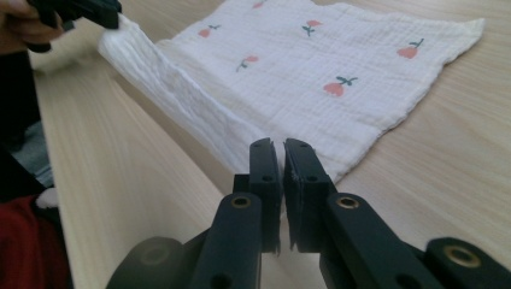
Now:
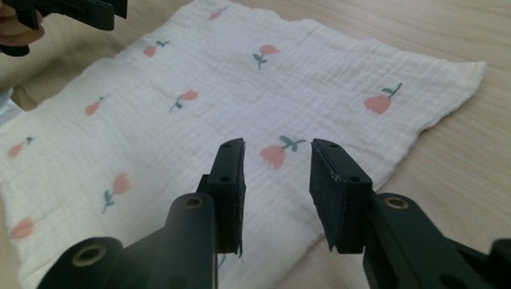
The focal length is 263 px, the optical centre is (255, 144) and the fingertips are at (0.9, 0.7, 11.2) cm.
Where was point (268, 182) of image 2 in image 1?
[334, 105]
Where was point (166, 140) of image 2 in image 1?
[242, 88]
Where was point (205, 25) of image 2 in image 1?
[251, 12]
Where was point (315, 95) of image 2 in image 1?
[357, 50]
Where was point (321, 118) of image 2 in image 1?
[365, 64]
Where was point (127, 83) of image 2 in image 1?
[190, 56]
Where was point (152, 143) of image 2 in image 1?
[230, 91]
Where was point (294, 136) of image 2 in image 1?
[347, 76]
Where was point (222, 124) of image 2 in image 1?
[286, 74]
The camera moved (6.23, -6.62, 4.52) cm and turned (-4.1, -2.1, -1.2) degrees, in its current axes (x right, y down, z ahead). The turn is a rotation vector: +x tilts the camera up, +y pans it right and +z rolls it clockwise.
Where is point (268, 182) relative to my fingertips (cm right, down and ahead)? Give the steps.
Same point in image 1: (334, 105)
Lens distortion: small
Corrected for the turn = (334, 105) rotated by (4.1, 2.1, 1.2) degrees = (347, 87)
Disparity in y = 87 - 182 = -95 px
Pixels from centre = 87 - 144 = -57 px
Depth = (focal length × move down - pixels from centre × move ahead) / disparity = (263 × (-6.62) - (-57) × 4.52) / (-95) = (-1741.06 - (-257.64)) / (-95) = -1483.42 / (-95) = 15.6 cm
Right of the camera = (x - centre x) × depth / focal length = (268 - 255) × 15.6 / 263 = 0.8 cm
Down from the camera = (y - centre y) × depth / focal length = (182 - 144) × 15.6 / 263 = 2.3 cm
From the fingertips = (right, down, depth) - fingertips = (0.8, 2.3, 15.6) - (0.9, 0.7, 11.2) = (-0.1, 1.6, 4.4) cm
Between the fingers? no
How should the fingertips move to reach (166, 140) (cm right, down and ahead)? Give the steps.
Same point in image 1: (242, 88)
Lens distortion: small
Corrected for the turn = (242, 88) rotated by (4.1, 2.1, 1.2) degrees = (253, 68)
Disparity in x = 253 - 166 = 87 px
Pixels from centre = 253 - 255 = -2 px
Depth = (focal length × move right - pixels from centre × move ahead) / disparity = (263 × 6.23 - (-2) × 4.52) / 87 = (1638.49 - (-9.04)) / 87 = 1647.53 / 87 = 18.9 cm
Right of the camera = (x - centre x) × depth / focal length = (166 - 255) × 18.9 / 263 = -6.4 cm
Down from the camera = (y - centre y) × depth / focal length = (140 - 144) × 18.9 / 263 = -0.3 cm
From the fingertips = (right, down, depth) - fingertips = (-6.4, -0.3, 18.9) - (0.9, 0.7, 11.2) = (-7.3, -1.0, 7.7) cm
Between the fingers? no
